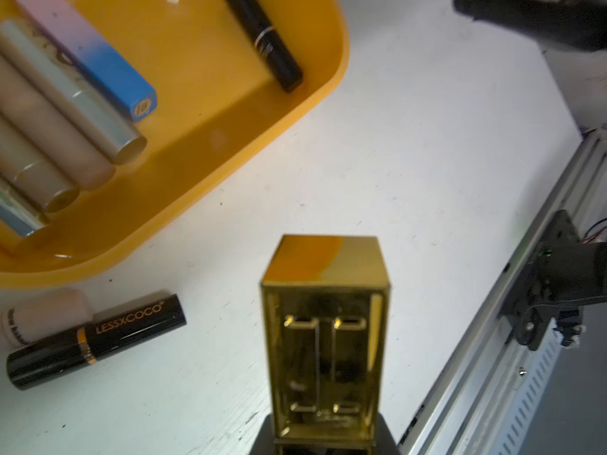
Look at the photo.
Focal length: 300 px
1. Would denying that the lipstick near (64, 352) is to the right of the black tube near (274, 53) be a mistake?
no
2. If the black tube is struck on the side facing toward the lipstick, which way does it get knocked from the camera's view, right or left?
right
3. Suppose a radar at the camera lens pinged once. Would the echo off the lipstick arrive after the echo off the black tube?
no
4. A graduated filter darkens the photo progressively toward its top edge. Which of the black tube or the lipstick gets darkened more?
the black tube
